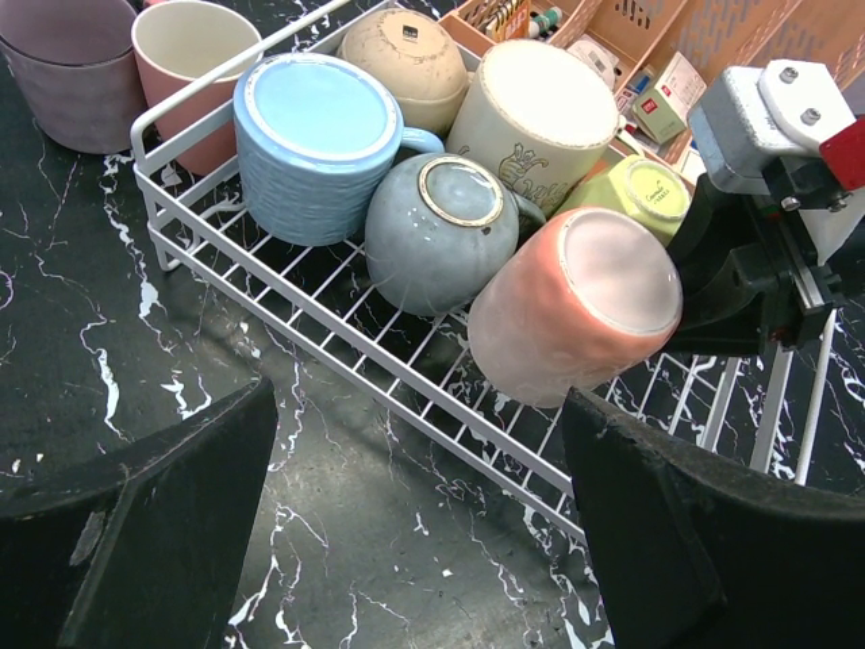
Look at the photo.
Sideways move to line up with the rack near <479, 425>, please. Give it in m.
Approximately 0.031 metres to the right.
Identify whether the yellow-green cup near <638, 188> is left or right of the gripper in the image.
Right!
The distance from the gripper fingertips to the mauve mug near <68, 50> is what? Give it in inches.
Around 16.6 inches to the mauve mug near <68, 50>.
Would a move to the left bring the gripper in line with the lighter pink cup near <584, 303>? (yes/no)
no
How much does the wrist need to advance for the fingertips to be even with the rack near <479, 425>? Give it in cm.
I'd say 5.9 centimetres.
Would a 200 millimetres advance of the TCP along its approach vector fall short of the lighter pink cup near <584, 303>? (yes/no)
no
